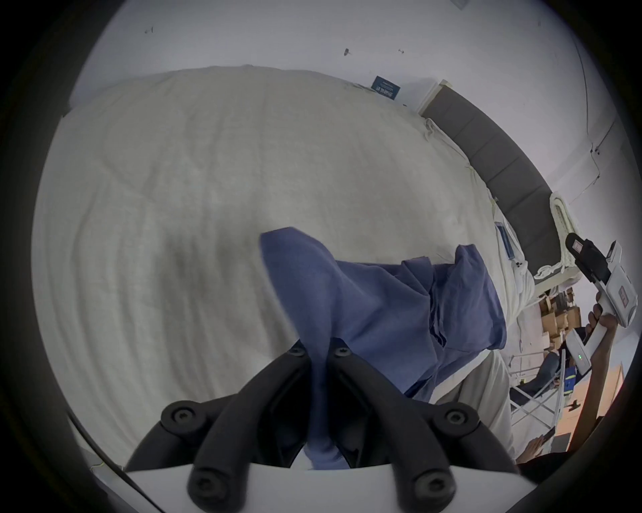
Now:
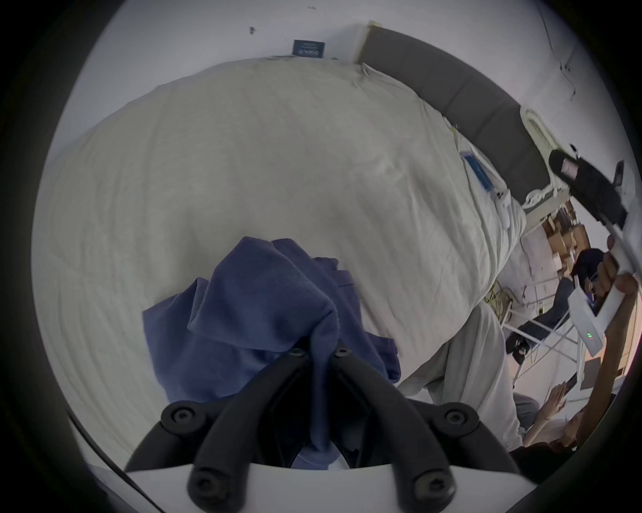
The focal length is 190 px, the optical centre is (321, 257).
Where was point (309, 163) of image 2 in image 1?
[410, 198]
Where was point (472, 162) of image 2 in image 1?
[502, 232]
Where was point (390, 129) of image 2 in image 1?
[453, 188]
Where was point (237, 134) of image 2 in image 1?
[353, 147]
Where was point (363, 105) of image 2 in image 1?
[435, 160]
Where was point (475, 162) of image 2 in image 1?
[504, 233]
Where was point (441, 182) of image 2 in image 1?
[483, 243]
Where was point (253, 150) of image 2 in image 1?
[370, 168]
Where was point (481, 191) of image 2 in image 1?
[506, 257]
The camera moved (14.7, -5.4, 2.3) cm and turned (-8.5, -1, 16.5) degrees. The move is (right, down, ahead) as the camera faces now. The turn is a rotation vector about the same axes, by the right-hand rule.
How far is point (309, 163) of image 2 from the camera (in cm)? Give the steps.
Match in image 1: (410, 198)
Lens distortion: too large to triangulate
Estimated depth ≈ 27.6 cm
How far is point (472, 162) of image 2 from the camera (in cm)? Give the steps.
Match in image 1: (502, 232)
Lens distortion: too large to triangulate
Estimated depth ≈ 43.2 cm
